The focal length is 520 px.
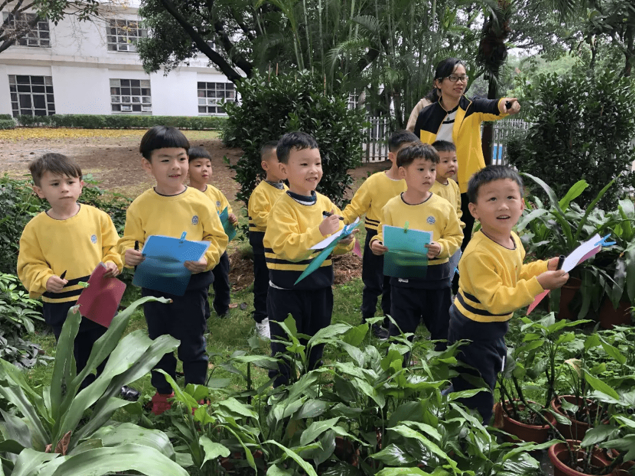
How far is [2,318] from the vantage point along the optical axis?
370 centimetres

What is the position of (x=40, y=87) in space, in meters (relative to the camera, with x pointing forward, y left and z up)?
(28.23, 15.08, 8.23)

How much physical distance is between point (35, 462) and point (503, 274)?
180 cm

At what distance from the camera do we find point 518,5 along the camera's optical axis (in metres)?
14.1

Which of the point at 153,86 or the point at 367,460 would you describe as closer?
the point at 367,460

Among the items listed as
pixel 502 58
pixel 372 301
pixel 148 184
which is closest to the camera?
pixel 372 301

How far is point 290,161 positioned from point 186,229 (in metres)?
0.65

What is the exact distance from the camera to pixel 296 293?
2.79m

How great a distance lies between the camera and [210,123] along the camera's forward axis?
27.3 meters

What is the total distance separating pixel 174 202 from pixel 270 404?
128 cm

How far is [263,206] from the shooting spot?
13.0ft

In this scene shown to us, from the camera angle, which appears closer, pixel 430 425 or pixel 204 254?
pixel 430 425

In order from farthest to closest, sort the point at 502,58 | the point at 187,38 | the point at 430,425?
the point at 187,38, the point at 502,58, the point at 430,425

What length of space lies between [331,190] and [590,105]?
298 centimetres

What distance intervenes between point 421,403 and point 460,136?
277cm

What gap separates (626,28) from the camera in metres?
10.8

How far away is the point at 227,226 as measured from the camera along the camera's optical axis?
3991mm

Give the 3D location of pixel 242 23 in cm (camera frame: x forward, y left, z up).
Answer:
(1252, 182, 519)

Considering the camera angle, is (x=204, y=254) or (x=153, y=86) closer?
(x=204, y=254)

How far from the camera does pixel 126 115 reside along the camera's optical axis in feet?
93.4

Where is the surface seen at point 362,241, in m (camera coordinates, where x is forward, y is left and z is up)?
(6.69, -0.58, -0.04)

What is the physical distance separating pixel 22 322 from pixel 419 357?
280 cm

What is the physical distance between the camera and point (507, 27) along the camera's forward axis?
721cm
